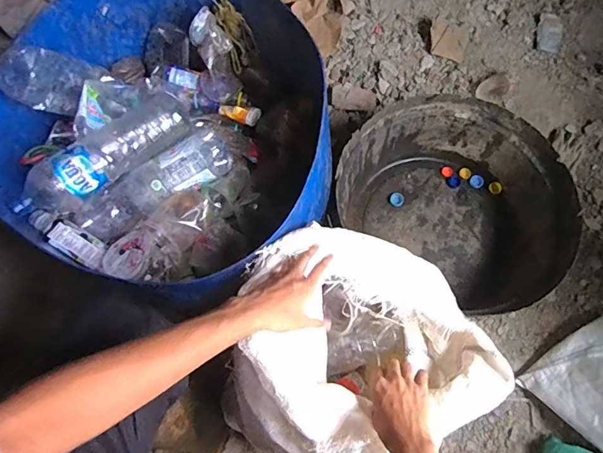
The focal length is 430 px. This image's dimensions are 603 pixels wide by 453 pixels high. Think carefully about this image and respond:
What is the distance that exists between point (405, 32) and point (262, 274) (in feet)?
3.207

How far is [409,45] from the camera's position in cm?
122.1

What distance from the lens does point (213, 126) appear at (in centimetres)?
84.3

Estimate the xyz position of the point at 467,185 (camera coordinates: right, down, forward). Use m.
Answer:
(0.434, -0.106, 1.076)

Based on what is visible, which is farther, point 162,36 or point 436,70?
point 436,70

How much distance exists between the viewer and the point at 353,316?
2.119ft

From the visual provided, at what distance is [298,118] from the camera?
807 mm

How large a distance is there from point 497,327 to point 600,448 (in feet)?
0.979

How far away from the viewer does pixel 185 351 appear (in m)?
0.443

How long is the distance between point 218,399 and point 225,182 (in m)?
0.420

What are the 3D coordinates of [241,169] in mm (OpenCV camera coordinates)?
(-108, -104, 790)

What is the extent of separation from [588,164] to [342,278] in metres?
0.832

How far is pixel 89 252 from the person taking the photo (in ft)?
2.428

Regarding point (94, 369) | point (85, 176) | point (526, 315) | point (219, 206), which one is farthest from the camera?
point (526, 315)

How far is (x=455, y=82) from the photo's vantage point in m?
1.166

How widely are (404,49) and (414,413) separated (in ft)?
3.395

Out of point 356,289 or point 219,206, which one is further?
point 219,206

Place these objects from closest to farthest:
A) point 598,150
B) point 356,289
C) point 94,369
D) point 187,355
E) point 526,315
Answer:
point 94,369
point 187,355
point 356,289
point 526,315
point 598,150

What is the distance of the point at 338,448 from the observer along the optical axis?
54.2 cm

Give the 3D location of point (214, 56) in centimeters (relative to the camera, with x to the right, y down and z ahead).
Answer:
(-16.4, -32.4, 83.2)

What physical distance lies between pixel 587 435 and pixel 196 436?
0.774 meters

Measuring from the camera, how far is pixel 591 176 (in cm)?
105.2

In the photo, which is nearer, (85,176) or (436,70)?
(85,176)
